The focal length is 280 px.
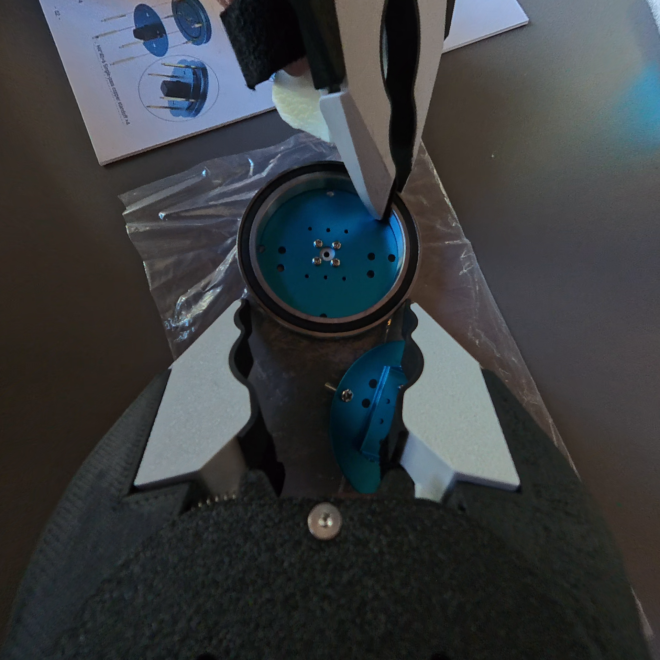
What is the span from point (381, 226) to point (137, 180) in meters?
0.142

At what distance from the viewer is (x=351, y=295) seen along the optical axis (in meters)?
0.150

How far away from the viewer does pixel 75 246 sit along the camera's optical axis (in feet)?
0.496

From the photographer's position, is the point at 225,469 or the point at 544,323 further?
the point at 544,323

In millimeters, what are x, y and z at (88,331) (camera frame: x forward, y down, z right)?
(145, 1, -127)

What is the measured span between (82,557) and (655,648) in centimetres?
25.0

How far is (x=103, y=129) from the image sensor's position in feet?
0.525

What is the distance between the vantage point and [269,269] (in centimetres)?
14.9

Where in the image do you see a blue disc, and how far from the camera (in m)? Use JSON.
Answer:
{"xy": [360, 421], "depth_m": 0.131}

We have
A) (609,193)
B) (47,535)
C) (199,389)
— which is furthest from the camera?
(609,193)

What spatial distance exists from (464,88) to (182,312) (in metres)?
0.222

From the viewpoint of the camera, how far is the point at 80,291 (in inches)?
5.83

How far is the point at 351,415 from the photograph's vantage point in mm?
130

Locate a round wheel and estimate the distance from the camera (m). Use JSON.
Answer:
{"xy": [327, 285], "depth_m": 0.150}

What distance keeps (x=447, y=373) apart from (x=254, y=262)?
0.340ft

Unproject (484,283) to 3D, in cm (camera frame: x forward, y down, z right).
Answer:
(15.9, -2.7, 8.9)

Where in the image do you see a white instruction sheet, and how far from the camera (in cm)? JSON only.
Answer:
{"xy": [143, 71], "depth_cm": 16.7}

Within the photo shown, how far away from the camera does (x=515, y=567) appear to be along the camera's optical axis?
4.4cm

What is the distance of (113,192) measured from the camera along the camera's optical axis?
0.156 metres

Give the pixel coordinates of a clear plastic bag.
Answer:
[200, 228]

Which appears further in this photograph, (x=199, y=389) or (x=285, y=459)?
(x=285, y=459)
